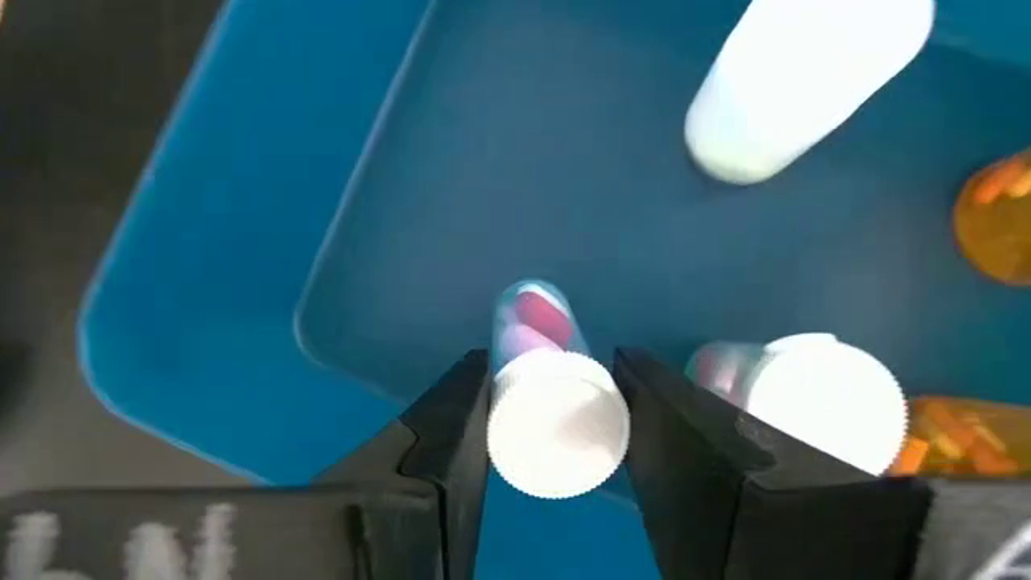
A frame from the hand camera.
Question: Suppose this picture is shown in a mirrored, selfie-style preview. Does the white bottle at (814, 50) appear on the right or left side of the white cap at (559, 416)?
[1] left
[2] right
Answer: [1] left

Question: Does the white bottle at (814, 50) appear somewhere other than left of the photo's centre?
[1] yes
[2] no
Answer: [1] yes

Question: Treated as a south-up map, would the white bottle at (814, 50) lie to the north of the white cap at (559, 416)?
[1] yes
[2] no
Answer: [2] no

